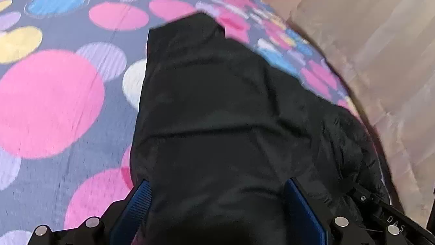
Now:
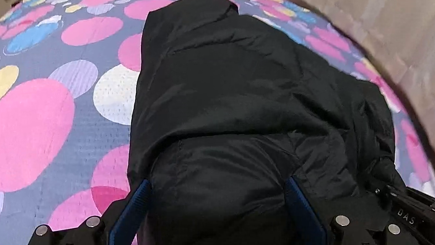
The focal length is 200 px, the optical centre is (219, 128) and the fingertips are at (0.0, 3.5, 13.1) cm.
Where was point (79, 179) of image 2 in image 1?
[109, 158]
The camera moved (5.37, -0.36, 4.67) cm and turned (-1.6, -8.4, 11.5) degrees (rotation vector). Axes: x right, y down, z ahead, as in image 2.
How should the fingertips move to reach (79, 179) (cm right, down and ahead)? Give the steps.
Match in image 1: (109, 158)
Lens distortion: too large to triangulate
Depth ≈ 14.9 cm
Right of the camera ≈ -13.0 cm
Down from the camera ≈ 4.7 cm
Offset = (right, down, depth) - fingertips = (-13.0, 4.7, 14.9) - (0.0, 3.5, 13.1) = (-13.0, 1.2, 1.8) cm
Would the fingertips close on that exact spot? no
